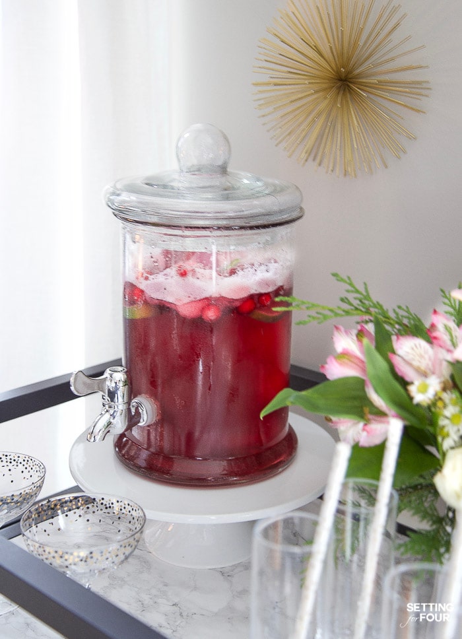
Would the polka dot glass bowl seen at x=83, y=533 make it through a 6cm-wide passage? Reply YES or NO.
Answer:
NO
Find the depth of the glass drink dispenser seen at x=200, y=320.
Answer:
110.2cm
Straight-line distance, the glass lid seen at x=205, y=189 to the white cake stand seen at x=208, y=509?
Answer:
31.5cm
